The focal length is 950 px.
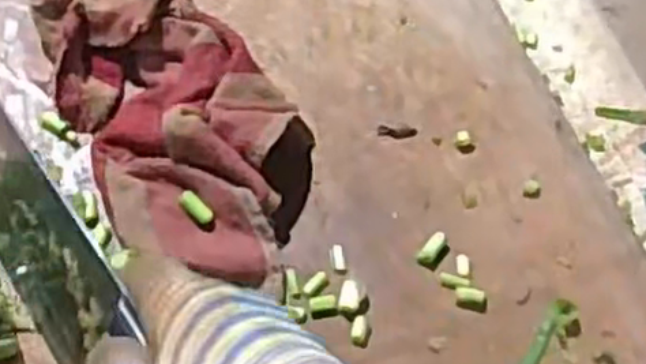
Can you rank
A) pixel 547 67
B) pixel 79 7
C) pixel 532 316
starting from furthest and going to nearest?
pixel 547 67 > pixel 79 7 > pixel 532 316

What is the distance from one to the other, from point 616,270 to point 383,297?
0.115 metres

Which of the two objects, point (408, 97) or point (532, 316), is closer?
point (532, 316)

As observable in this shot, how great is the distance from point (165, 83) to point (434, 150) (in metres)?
0.139

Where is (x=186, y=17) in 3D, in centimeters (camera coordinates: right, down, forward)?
(-6.9, -8.3, 47.9)

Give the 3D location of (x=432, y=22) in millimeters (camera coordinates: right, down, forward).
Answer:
(60, -88, 525)

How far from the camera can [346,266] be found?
0.446 metres

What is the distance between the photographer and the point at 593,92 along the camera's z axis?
1.732 feet

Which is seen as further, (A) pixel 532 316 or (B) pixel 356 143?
(B) pixel 356 143

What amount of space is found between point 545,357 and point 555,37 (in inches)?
7.93

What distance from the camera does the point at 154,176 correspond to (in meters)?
0.443

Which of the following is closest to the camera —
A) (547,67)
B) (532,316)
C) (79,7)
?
(532,316)

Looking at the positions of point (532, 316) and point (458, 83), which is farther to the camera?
point (458, 83)

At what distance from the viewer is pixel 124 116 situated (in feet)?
1.517

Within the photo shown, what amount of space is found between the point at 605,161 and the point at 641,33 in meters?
0.591

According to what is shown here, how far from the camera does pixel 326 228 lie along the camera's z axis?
461 mm

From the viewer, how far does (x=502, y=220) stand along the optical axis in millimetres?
467

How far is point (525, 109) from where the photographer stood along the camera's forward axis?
504 millimetres

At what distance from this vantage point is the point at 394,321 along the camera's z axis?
0.439 m

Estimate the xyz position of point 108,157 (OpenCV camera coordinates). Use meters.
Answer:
(-0.100, -0.011, 0.446)

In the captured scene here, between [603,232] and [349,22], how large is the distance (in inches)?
6.91

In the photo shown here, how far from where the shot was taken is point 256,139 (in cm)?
43.6

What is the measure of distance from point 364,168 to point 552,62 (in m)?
0.138
